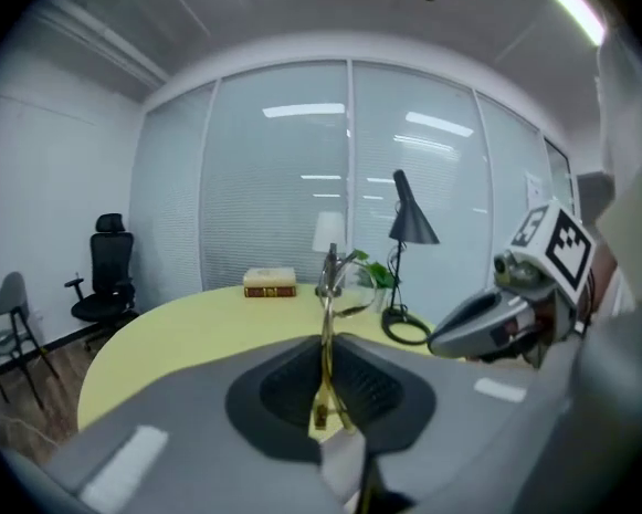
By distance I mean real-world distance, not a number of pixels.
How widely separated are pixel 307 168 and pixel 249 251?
667 mm

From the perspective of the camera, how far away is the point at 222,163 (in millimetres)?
1006

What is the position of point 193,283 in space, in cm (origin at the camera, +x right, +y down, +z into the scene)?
(-102.6, 22.1, 115.2)

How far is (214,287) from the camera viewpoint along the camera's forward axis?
1.138m

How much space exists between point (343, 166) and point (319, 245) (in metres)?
0.581

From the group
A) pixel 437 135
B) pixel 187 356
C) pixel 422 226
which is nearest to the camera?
pixel 187 356

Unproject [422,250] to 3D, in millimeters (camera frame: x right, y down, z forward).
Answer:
(660, -40, 985)

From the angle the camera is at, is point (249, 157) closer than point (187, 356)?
No

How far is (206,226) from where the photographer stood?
1.079m

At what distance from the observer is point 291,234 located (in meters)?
1.035

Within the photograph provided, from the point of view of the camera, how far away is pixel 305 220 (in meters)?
1.017

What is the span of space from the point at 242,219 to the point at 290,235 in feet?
1.169

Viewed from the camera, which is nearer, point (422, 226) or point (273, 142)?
point (422, 226)

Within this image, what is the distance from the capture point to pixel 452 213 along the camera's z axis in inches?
36.94

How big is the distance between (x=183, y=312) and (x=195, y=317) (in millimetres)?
71

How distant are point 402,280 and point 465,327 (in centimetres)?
98.9

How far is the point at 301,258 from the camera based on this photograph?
3.439ft

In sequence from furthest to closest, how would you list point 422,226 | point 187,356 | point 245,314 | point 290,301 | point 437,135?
point 437,135
point 290,301
point 245,314
point 422,226
point 187,356

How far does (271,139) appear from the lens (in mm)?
960

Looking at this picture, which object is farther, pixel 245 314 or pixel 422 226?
pixel 245 314

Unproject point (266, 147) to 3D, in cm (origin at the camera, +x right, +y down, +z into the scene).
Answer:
(-36.6, -73.8, 97.0)

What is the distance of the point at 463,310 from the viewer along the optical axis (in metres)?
0.152

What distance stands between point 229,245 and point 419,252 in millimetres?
1284
